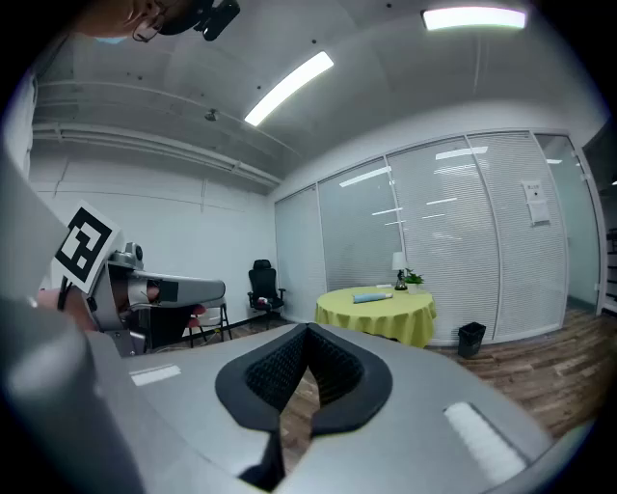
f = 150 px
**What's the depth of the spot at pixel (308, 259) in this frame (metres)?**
2.36 m

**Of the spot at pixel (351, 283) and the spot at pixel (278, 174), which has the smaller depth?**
The spot at pixel (351, 283)

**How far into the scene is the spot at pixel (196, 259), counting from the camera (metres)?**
1.94 m

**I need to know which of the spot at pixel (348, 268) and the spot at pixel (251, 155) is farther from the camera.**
The spot at pixel (251, 155)

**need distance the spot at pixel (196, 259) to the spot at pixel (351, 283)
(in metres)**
2.35 m

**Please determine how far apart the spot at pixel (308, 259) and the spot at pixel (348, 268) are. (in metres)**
0.69 m

